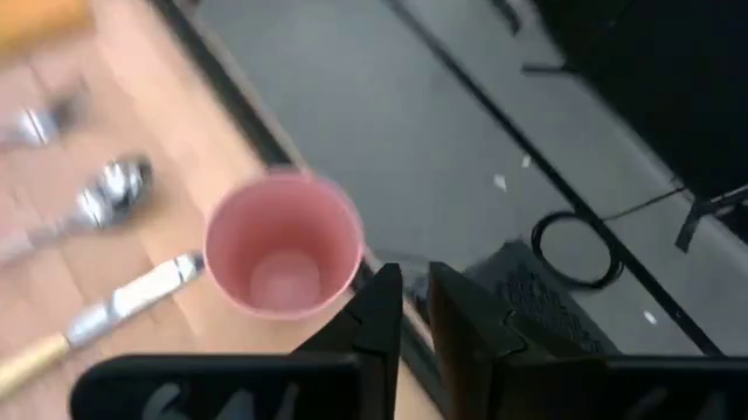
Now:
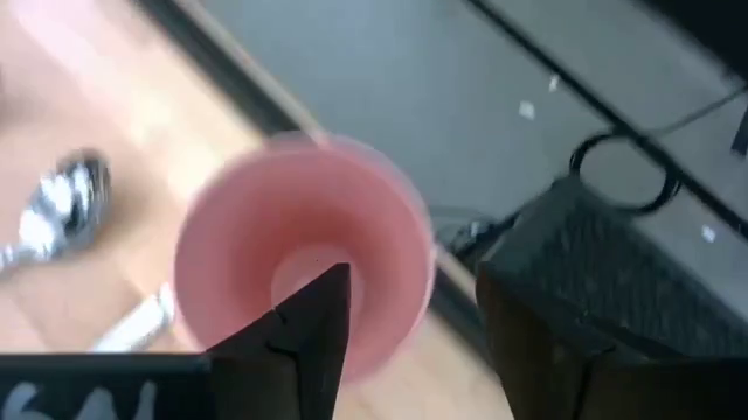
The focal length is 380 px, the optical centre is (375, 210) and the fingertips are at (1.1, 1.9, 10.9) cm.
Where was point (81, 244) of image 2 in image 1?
[118, 222]
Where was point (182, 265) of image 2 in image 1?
[209, 246]
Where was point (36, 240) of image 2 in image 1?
[90, 214]
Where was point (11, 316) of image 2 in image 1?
[57, 268]
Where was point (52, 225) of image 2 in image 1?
[105, 204]
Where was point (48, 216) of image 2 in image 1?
[104, 196]
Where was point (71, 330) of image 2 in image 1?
[100, 285]
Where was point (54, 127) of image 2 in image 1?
[114, 134]
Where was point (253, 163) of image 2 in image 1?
[257, 182]
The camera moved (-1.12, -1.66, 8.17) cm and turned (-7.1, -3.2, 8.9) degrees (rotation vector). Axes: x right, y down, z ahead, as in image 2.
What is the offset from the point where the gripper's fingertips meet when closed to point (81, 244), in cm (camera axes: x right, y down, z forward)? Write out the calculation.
In image 1: (118, 222)
Lens distortion: small
Corrected for the turn = (118, 222) rotated by (7.1, 3.2, -8.9) degrees = (149, 212)
Shift in x = 149 - 81 = 68 px
Pixels from centre = 149 - 375 = -226 px
Depth = (focal length * move right - pixels from centre * move ahead) / shift = (380 * (-1.12) - (-226) * 8.17) / 68 = (-425.6 - (-1846.42)) / 68 = 1420.82 / 68 = 20.9 cm
Right of the camera ≈ -16.4 cm
Down from the camera ≈ 1.9 cm
From the fingertips = (right, down, depth) - fingertips = (-16.4, 1.9, 20.9) - (1.1, 1.9, 10.9) = (-17.5, 0.0, 10.0) cm
Between the fingers? no
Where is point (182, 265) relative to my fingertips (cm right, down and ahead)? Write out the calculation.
In image 1: (209, 246)
Lens distortion: small
Corrected for the turn = (209, 246) rotated by (7.1, 3.2, -8.9) degrees = (239, 222)
Shift in x = 239 - 182 = 57 px
Pixels from centre = 239 - 375 = -136 px
Depth = (focal length * move right - pixels from centre * move ahead) / shift = (380 * (-1.12) - (-136) * 8.17) / 57 = (-425.6 - (-1111.12)) / 57 = 685.52 / 57 = 12.0 cm
Right of the camera = (x - centre x) * depth / focal length = (182 - 375) * 12.0 / 380 = -6.1 cm
Down from the camera = (y - centre y) * depth / focal length = (265 - 210) * 12.0 / 380 = 1.7 cm
From the fingertips = (right, down, depth) - fingertips = (-6.1, 1.7, 12.0) - (1.1, 1.9, 10.9) = (-7.2, -0.2, 1.1) cm
Between the fingers? no
